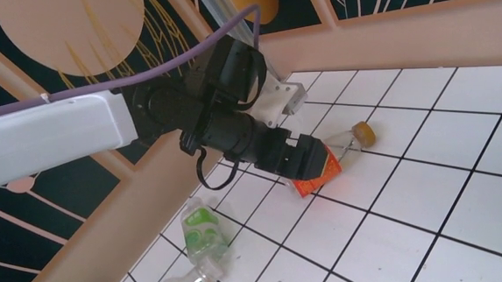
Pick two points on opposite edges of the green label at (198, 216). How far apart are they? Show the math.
Actual span ≈ 5.0 cm
Opposite edges: (186, 217), (214, 215)
Span in the image = √((214 − 186)² + (217 − 215)²) = 28 px
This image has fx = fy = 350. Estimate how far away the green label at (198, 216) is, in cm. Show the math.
Depth = focal length × actual span ÷ span in the image = 350 × 5.0 ÷ 28 = 62.5 cm
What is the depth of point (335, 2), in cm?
61.7
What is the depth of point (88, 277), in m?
0.73
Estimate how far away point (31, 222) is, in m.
0.65
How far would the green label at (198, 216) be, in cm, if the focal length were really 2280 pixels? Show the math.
Depth = focal length × actual span ÷ span in the image = 2280 × 5.0 ÷ 28 = 407.1 cm
